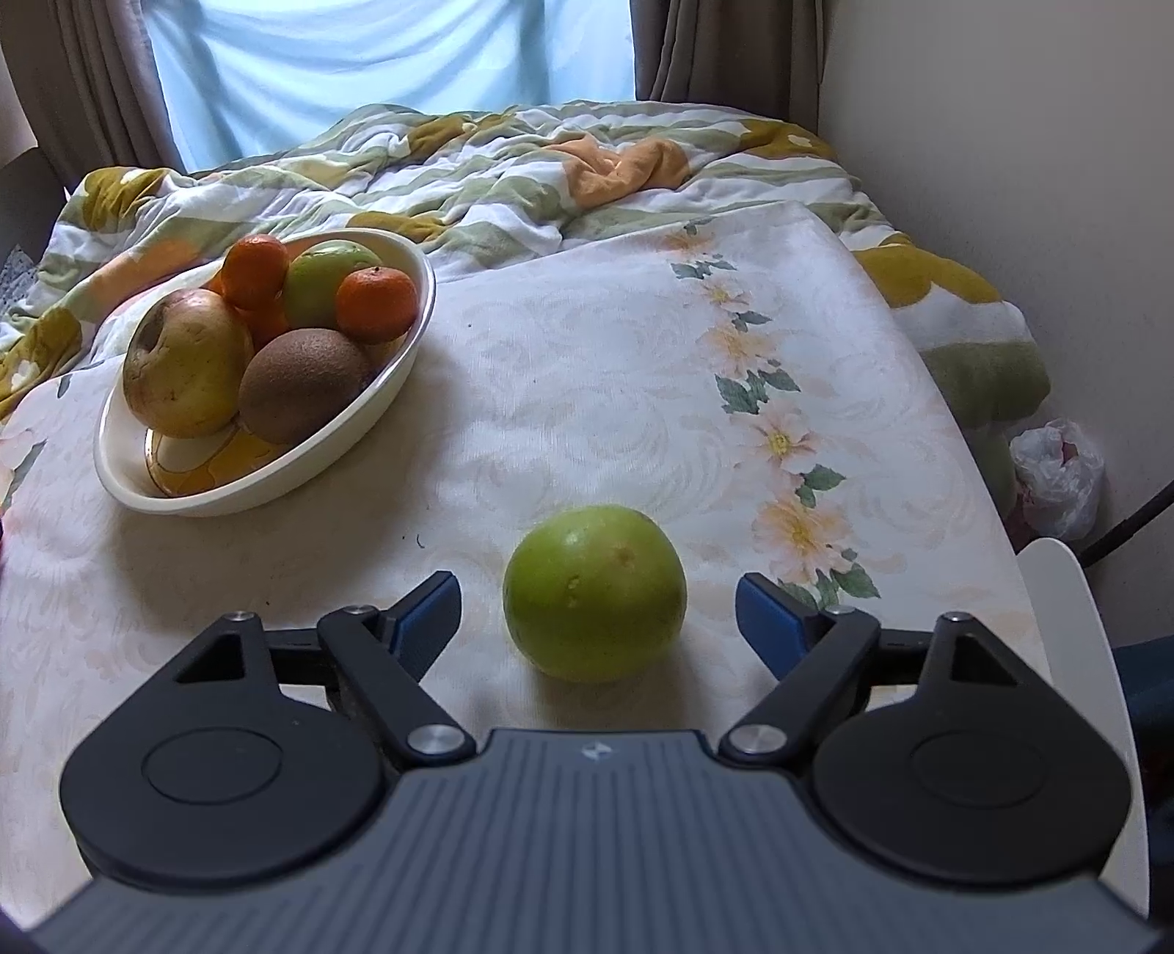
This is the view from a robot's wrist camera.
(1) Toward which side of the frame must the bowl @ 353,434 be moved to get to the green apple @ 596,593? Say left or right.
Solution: right
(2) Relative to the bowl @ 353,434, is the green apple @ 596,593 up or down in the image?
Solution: down
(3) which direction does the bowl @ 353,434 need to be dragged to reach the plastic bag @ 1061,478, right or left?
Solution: right
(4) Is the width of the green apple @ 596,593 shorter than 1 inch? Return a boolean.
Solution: false
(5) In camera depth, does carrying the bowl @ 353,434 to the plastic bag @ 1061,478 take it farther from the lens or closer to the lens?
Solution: farther
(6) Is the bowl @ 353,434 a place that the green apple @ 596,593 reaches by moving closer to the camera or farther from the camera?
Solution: farther
